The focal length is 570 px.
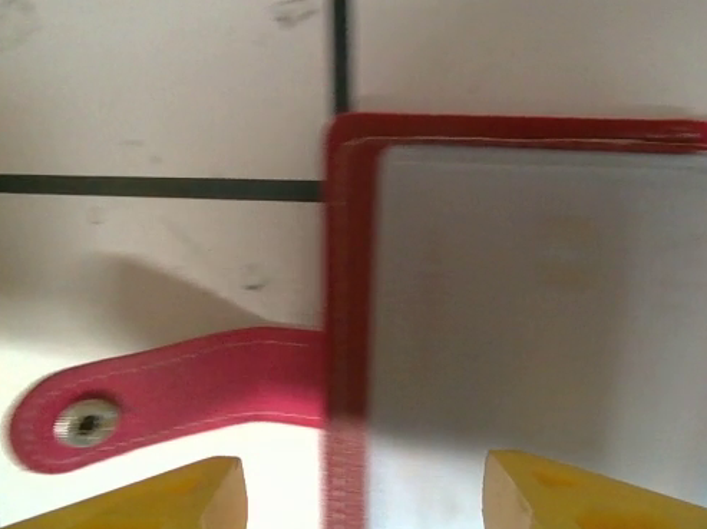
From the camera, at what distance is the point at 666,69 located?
86mm

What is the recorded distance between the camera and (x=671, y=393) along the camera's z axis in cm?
9.2

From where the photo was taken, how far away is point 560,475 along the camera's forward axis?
7.9 centimetres

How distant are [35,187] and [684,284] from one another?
0.399ft

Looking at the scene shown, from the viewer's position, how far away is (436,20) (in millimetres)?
90

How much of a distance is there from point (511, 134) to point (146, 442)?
0.088 m

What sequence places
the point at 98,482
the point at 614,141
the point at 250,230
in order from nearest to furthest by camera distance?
the point at 614,141 < the point at 250,230 < the point at 98,482

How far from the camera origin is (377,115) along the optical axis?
96mm

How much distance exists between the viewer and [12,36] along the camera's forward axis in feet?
0.351

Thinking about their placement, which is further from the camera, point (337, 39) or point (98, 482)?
point (98, 482)

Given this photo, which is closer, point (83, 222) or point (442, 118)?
point (442, 118)

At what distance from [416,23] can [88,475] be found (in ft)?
0.411

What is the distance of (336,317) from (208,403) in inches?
1.28

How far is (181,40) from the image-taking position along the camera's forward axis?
0.329ft

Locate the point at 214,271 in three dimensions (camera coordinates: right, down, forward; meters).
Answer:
(-0.028, 0.001, 0.112)

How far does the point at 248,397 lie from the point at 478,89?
0.241 feet

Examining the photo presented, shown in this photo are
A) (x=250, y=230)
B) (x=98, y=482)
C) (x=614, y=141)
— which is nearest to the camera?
(x=614, y=141)

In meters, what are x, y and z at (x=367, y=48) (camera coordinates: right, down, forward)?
(0.002, -0.036, 0.094)

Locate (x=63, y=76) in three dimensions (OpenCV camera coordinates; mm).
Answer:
(-55, -36, 107)

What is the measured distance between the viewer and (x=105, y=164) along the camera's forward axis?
0.110 metres

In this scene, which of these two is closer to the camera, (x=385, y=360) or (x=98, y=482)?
(x=385, y=360)

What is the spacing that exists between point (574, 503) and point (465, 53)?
0.223 feet

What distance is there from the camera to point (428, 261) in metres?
0.095
